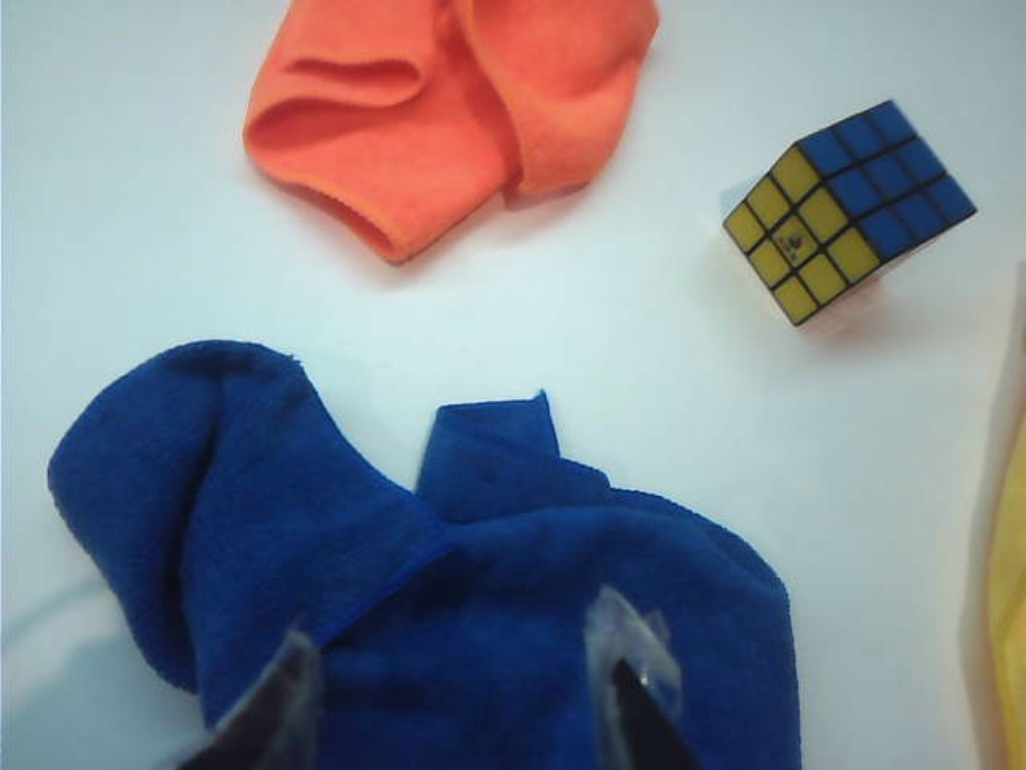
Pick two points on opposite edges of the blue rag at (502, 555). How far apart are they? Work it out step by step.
True span: about 21.5 cm
Edges: (90, 555), (759, 555)
Apparent span = 759 - 90 = 669 px
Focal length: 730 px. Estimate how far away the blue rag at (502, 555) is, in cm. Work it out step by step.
Depth = focal length * true span / apparent span = 730 * 21.5 / 669 = 23.5 cm
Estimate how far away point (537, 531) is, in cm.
22.6
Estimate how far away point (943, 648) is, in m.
0.28
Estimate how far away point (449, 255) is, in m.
0.29
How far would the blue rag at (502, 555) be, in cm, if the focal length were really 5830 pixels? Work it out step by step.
Depth = focal length * true span / apparent span = 5830 * 21.5 / 669 = 187.4 cm
